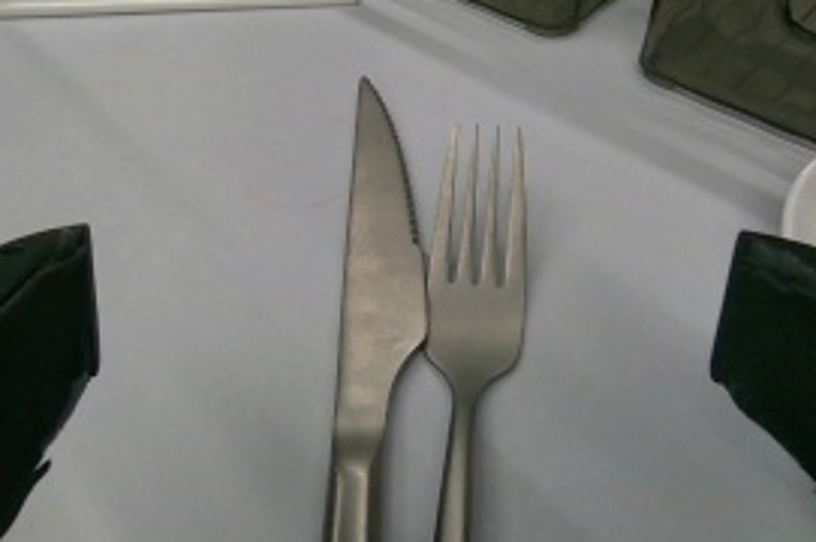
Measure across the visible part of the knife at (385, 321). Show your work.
Actual span ≈ 2.0 cm
Endpoints: (340, 318), (425, 325)
Span in the image = √((425 - 340)² + (325 - 318)²) = 85 px
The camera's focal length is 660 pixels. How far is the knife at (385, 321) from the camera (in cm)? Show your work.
Depth = focal length × actual span / span in the image = 660 × 2.0 / 85 = 15.5 cm
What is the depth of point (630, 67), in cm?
20.4
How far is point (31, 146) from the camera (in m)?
0.221
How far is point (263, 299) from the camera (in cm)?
16.7
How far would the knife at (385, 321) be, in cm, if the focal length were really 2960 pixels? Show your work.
Depth = focal length × actual span / span in the image = 2960 × 2.0 / 85 = 69.6 cm
